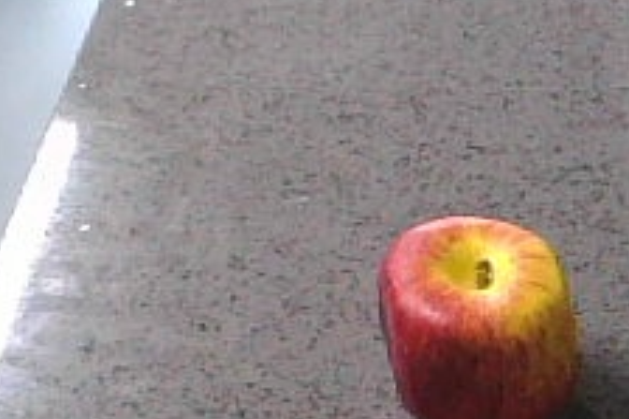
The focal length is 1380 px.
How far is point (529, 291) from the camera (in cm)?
45.3
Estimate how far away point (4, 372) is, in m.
0.535
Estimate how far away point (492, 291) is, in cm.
45.7
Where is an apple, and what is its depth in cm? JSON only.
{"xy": [475, 293], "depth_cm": 45.8}
